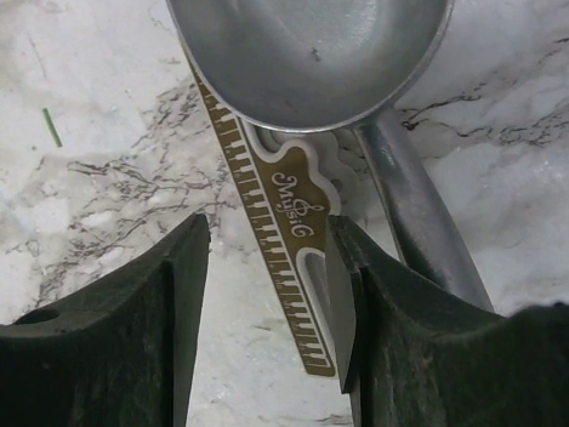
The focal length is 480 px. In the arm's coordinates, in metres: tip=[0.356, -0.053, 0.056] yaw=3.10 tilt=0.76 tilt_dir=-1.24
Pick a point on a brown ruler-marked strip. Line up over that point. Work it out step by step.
Brown ruler-marked strip: at (288, 209)
Going straight down, the gripper lands at: (293, 202)
Error right in the image: about -0.003 m
Error up in the image: about -0.003 m
Image right, in the arm's axes = (cos(yaw), sin(yaw)) = (cos(3.10), sin(3.10)) = (-0.999, 0.042)
Image up, in the arm's axes = (-sin(yaw), cos(yaw)) = (-0.042, -0.999)
Move = error right * image right + error up * image up = -0.003 * (-0.999, 0.042) + (-0.003) * (-0.042, -0.999) = (0.003, 0.003) m
New position = tip + move = (0.356, -0.053) + (0.003, 0.003) = (0.359, -0.050) m
Distance to move = sqrt(0.003^2 + 0.003^2) = 0.004 m
Lined up to begin with (within 0.02 m)? 0.004 < 0.02, so yes
